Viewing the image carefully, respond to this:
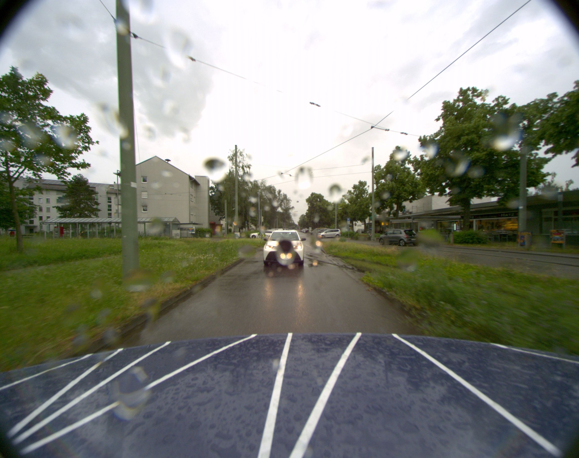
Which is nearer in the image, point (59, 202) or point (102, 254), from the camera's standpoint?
point (102, 254)

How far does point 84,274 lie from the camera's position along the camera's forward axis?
17.8 feet

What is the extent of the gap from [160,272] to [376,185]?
3091 cm

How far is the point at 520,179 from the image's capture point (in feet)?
43.5

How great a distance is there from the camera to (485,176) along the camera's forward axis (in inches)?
582

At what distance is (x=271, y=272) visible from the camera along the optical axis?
312 inches

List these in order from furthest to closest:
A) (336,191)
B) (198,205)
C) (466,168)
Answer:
(336,191), (198,205), (466,168)

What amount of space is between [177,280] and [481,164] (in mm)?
19682

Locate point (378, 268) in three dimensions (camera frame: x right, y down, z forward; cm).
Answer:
(348, 144, 802)

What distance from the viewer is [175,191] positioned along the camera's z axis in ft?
123

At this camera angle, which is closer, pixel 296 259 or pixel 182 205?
pixel 296 259

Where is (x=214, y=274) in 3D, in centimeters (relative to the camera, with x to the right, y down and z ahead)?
(-267, 151, 713)

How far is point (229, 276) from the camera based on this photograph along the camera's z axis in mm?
7347

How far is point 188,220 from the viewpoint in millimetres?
38058

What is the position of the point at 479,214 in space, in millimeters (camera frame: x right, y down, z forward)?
(20964, -1864, 22571)

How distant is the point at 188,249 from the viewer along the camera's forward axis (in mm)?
10862

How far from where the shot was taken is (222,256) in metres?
9.75

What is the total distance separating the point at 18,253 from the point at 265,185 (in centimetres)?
5431

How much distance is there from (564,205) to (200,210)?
162 ft

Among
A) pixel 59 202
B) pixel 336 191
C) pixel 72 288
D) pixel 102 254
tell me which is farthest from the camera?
pixel 59 202

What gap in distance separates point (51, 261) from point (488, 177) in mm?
29003

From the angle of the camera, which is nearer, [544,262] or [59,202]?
[544,262]

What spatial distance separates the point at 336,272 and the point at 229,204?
32.3 metres
